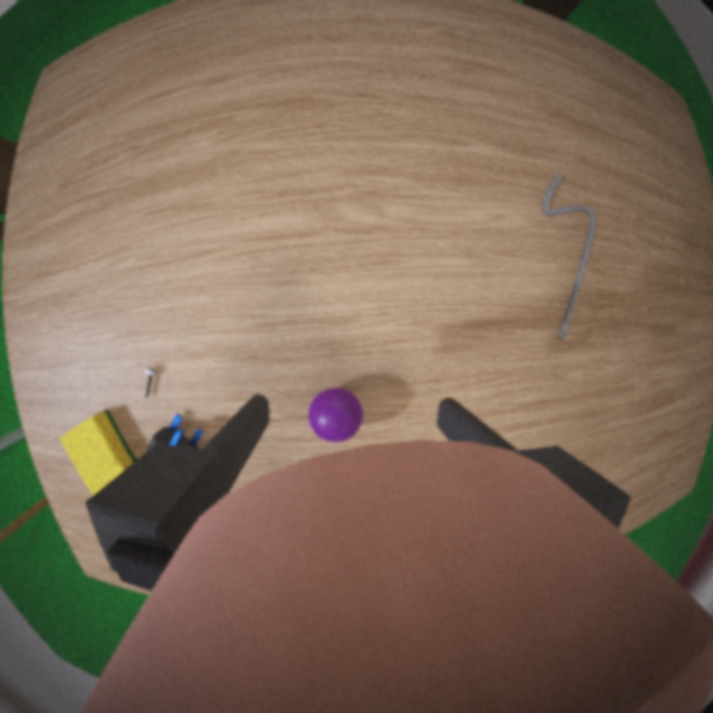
how far the ball from gripper fingers
Use meters. Number only.
0.052
how far the sponge from gripper fingers
Use meters. Number only.
0.244
how far the surface at (168,169) from gripper fingers
Use meters. Number only.
0.248
how far the surface at (114,145) from gripper fingers
Use meters. Number only.
0.323
how far the surface at (28,273) from gripper fingers
Use meters. Number only.
0.368
